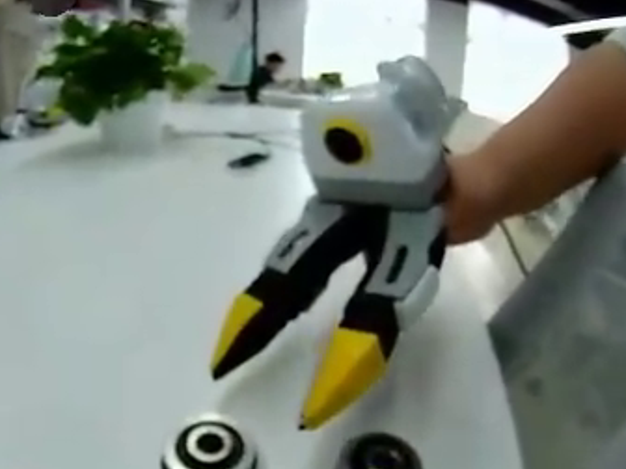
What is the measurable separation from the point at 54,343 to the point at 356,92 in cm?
24.1

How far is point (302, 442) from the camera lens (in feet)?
0.593

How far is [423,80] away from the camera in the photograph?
200 millimetres

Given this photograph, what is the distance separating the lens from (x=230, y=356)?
194 mm

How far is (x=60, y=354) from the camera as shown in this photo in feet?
0.660

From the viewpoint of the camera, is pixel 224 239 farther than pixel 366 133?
Yes

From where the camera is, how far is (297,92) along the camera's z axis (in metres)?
3.524

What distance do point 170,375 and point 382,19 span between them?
5018 mm

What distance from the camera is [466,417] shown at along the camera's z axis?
0.703ft

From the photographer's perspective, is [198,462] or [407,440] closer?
[198,462]

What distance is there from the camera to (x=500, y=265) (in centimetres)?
45.1

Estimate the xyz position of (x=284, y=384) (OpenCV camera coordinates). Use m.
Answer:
(-0.015, 0.086, 0.218)

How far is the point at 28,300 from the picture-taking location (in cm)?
24.5

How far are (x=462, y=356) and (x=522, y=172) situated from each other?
143mm

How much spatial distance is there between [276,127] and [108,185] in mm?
706

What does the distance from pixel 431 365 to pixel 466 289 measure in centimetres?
14.1

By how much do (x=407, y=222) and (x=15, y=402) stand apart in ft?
0.792

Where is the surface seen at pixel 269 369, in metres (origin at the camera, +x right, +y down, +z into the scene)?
(-0.025, 0.081, 0.227)

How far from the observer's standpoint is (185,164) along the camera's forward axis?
2.145ft

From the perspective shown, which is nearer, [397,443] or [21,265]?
[397,443]

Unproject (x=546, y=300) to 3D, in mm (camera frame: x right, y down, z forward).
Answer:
(200, 43, 288)

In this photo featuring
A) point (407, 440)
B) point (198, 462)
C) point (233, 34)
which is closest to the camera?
point (198, 462)

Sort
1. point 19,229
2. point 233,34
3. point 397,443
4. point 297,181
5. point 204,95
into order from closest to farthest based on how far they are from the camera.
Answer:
point 397,443, point 19,229, point 297,181, point 204,95, point 233,34
